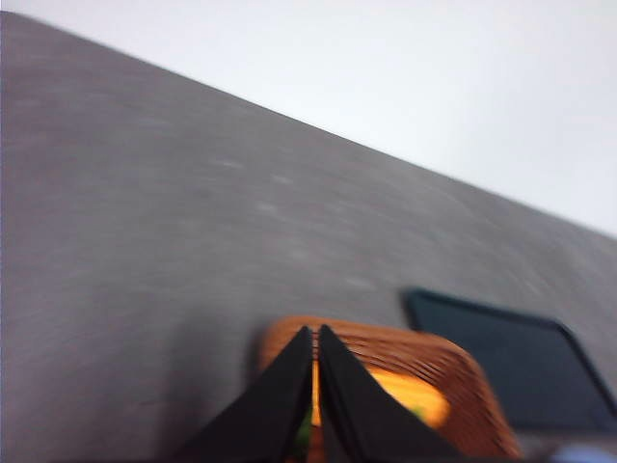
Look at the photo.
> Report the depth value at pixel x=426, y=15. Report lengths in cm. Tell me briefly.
The camera sees pixel x=426, y=15 at a depth of 67.4 cm.
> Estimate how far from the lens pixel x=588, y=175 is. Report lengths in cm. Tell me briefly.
Relative to the camera, pixel x=588, y=175 sits at a depth of 90.7 cm.
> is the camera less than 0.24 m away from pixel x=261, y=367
No.
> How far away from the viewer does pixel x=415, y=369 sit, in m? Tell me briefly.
The depth of pixel x=415, y=369 is 0.362 m.
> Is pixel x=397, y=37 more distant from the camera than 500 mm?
Yes.
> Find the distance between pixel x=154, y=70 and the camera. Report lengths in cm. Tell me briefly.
The estimated depth of pixel x=154, y=70 from the camera is 67.5 cm.
